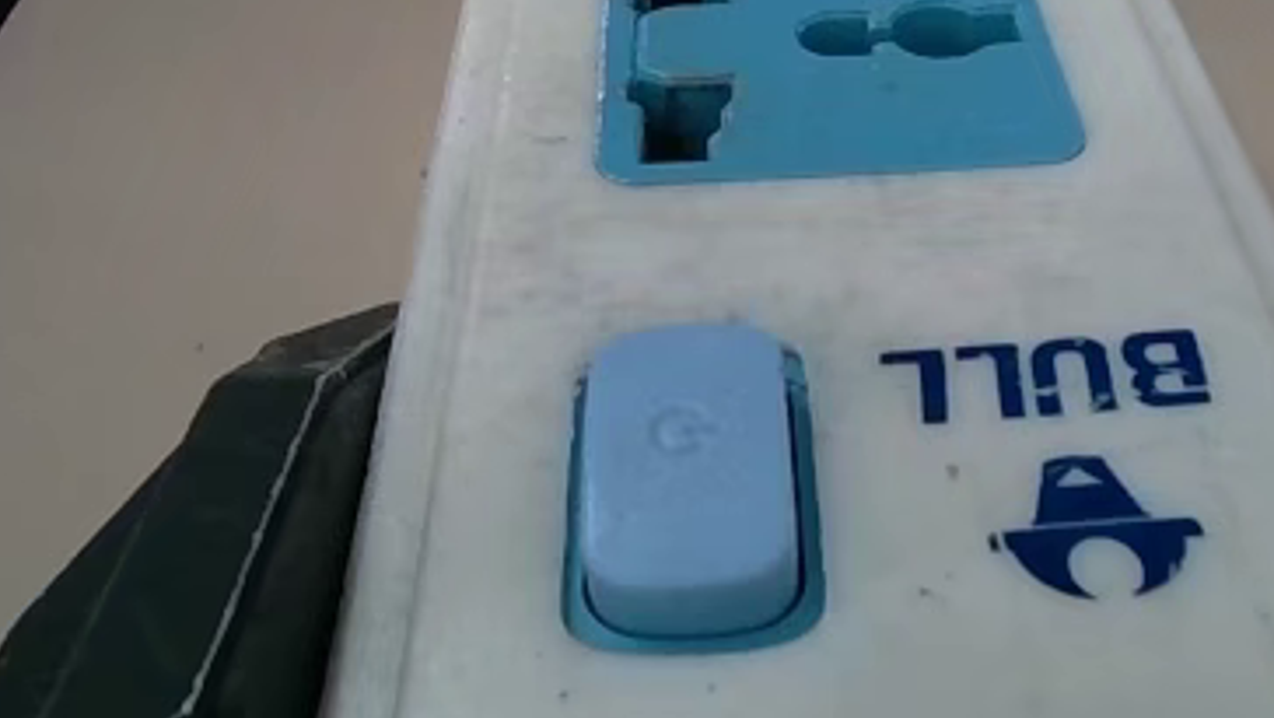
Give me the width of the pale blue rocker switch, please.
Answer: approximately 0.011 m
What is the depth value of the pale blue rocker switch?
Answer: approximately 0.066 m
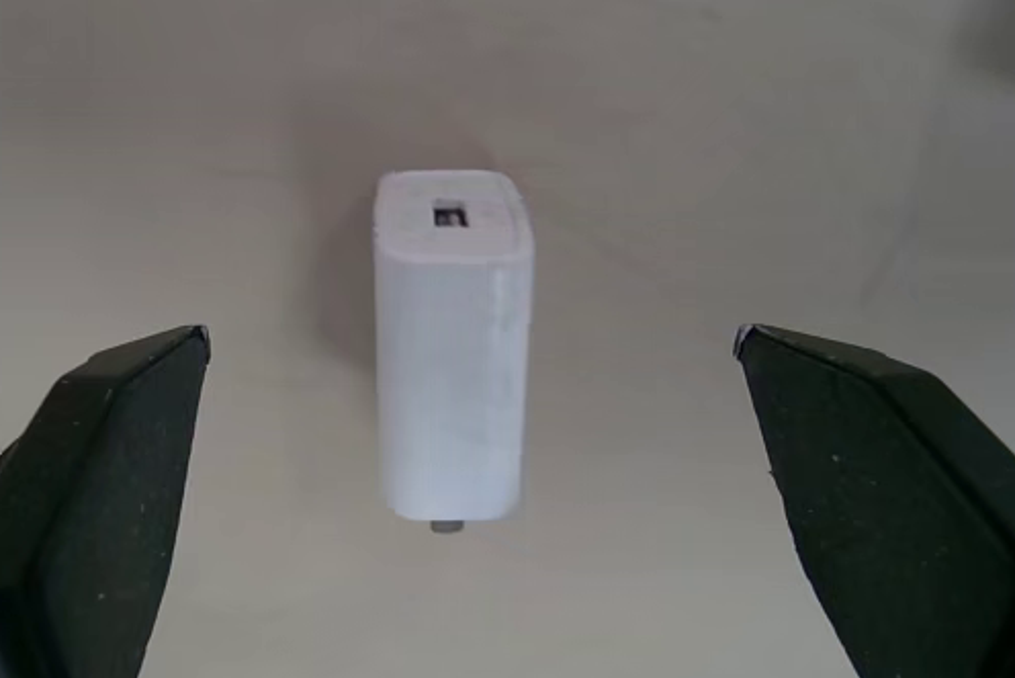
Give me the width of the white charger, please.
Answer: approximately 0.022 m
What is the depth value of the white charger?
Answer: approximately 0.117 m
